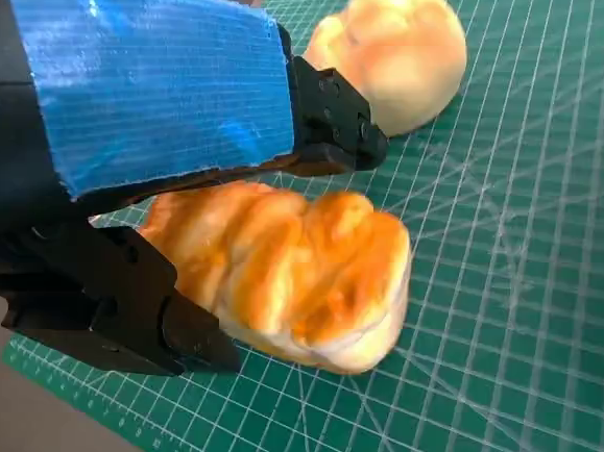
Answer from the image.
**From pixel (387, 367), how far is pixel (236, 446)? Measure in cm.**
6

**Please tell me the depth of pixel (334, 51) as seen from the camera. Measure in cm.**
20

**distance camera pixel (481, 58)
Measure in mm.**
211

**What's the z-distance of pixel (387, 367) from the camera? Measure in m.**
0.14

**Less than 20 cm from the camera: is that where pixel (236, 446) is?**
Yep.

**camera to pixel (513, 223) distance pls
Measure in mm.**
156

